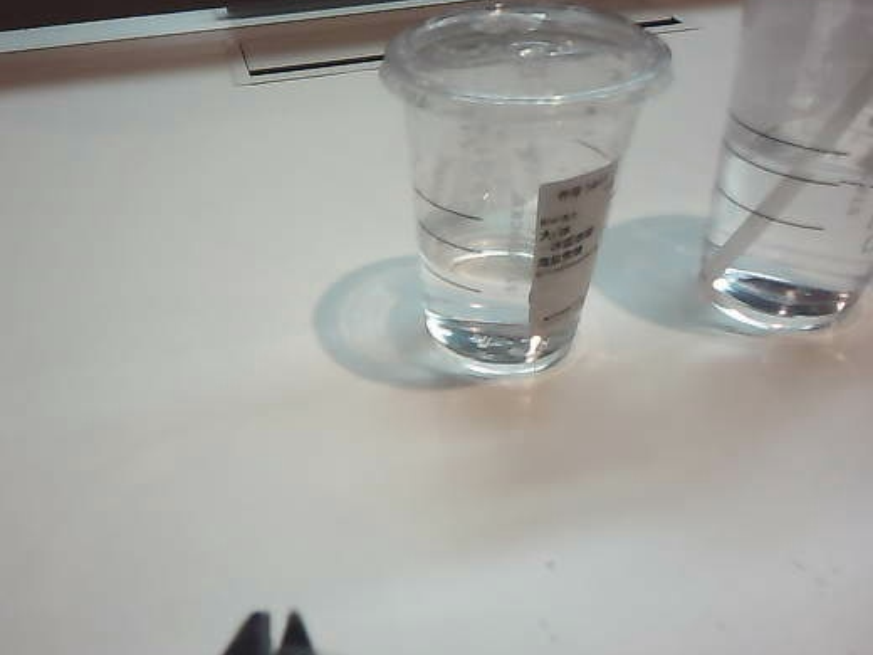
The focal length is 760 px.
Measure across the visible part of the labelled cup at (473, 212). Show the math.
Actual size ≈ 13.4 cm
Edge pixels: (428, 336), (548, 6)
Size in pixels = sqrt((548 - 428)^2 + (336 - 6)^2) = 351 px
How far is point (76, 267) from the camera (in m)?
0.397
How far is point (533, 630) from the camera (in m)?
0.225
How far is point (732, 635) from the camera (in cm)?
22.0
